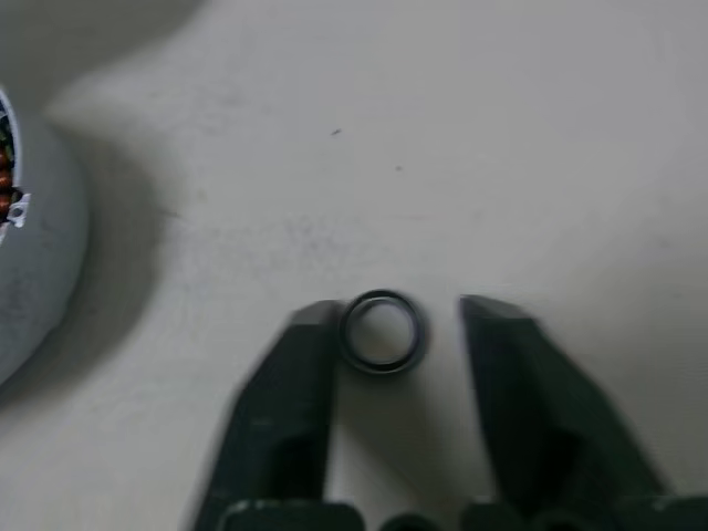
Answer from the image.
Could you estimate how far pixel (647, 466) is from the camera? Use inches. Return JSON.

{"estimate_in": 2.4}

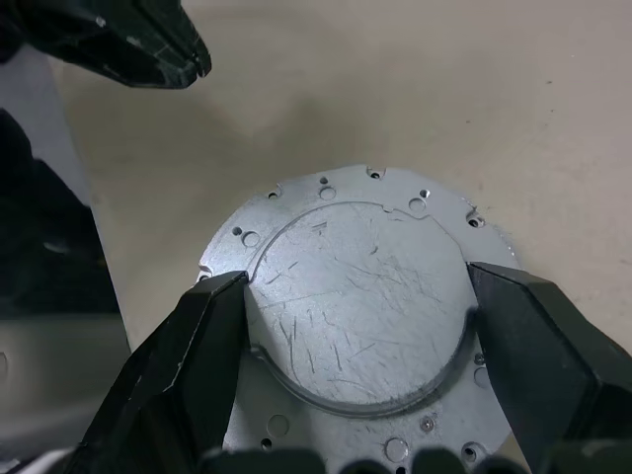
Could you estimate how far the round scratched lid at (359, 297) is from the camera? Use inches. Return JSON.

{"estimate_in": 3.7}

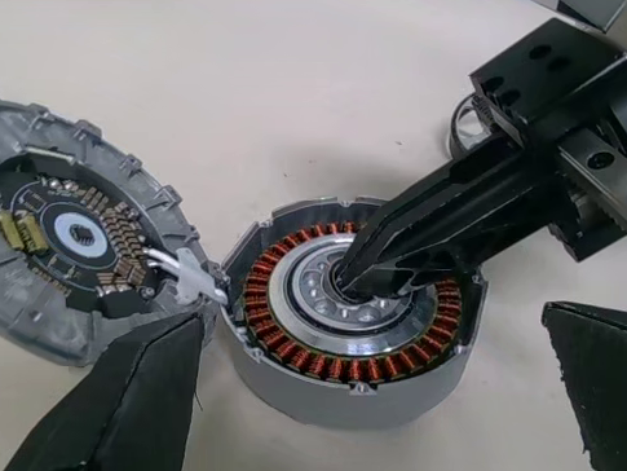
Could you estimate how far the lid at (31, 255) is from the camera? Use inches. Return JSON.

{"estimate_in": 4.3}

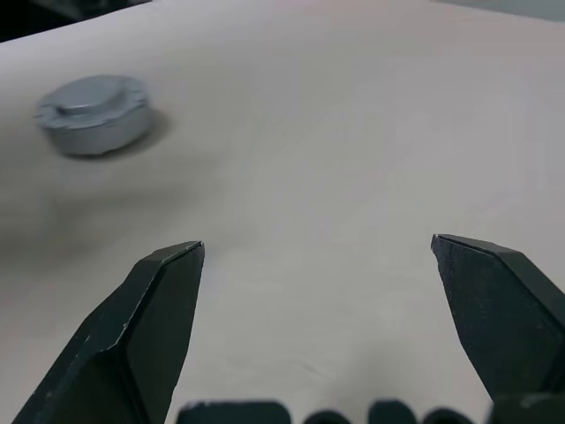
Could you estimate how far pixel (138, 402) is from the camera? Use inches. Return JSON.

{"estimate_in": 2.5}

